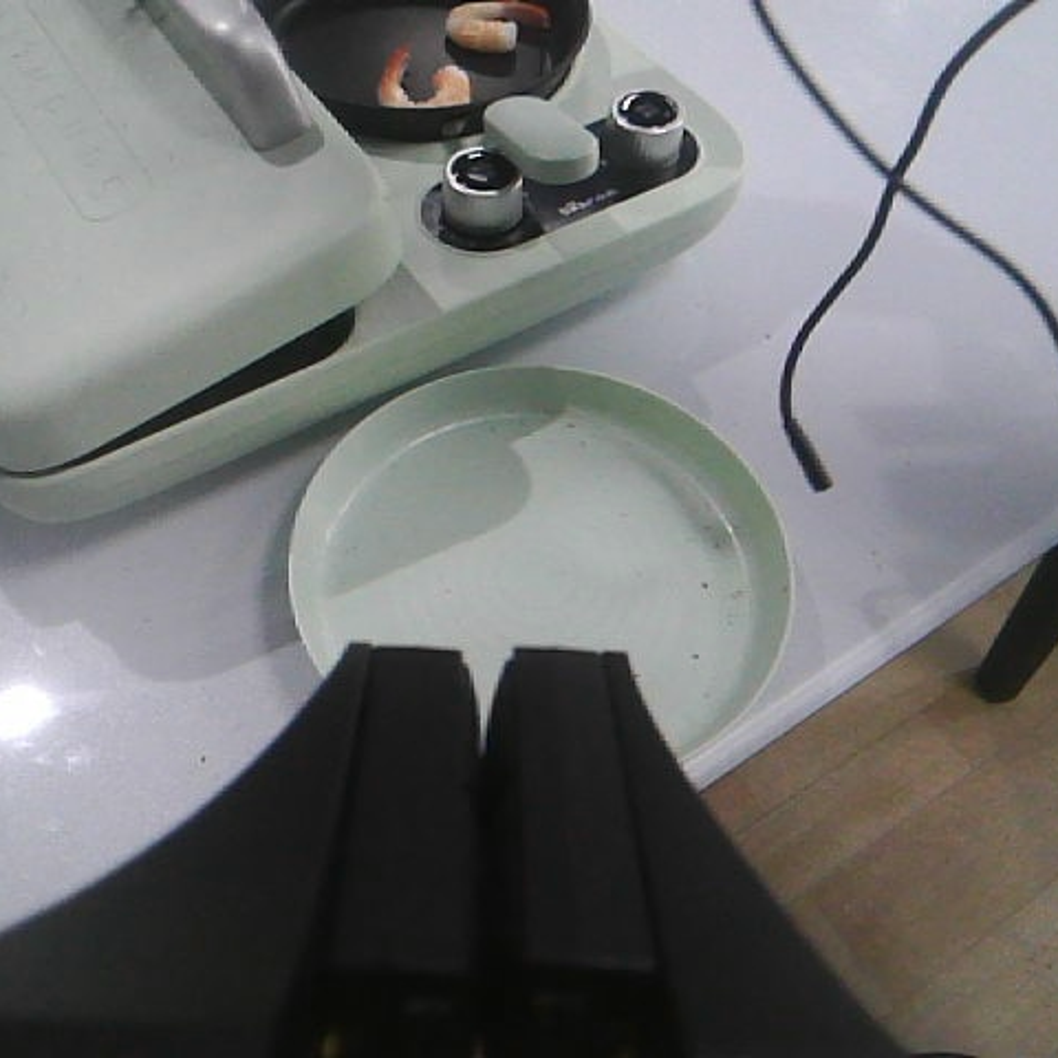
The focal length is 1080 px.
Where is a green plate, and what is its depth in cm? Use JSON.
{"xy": [510, 508], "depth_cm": 43.1}
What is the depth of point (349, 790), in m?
0.088
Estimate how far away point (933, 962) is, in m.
1.090
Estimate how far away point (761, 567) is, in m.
0.411
